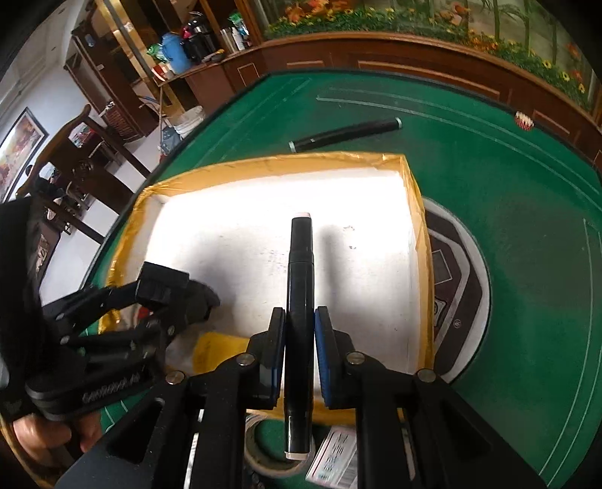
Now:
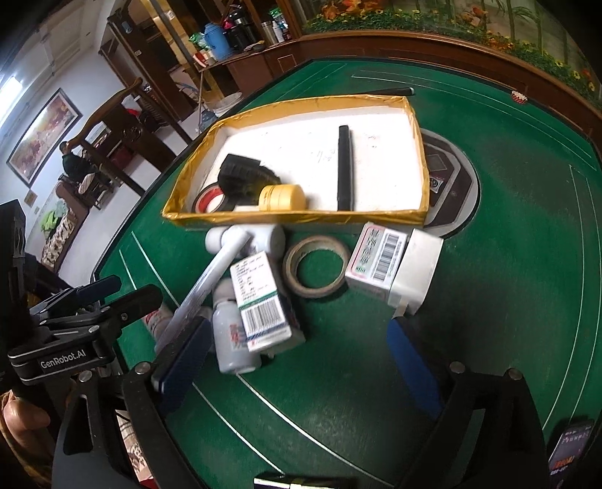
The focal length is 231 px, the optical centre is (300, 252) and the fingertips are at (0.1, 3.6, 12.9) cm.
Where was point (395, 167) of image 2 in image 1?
[383, 291]
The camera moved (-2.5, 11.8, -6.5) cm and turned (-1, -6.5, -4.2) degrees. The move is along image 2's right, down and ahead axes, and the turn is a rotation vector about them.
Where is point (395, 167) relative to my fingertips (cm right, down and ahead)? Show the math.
Same point in image 1: (383, 291)
Lens distortion: too large to triangulate
Depth ≈ 21.6 cm
Right of the camera ≈ 10.0 cm
Down from the camera ≈ -8.9 cm
Offset = (right, down, depth) - fingertips = (10.0, -8.9, 21.6) - (0.1, 3.6, 12.9) = (9.9, -12.5, 8.7) cm
Would closing now pinch that exact spot? no
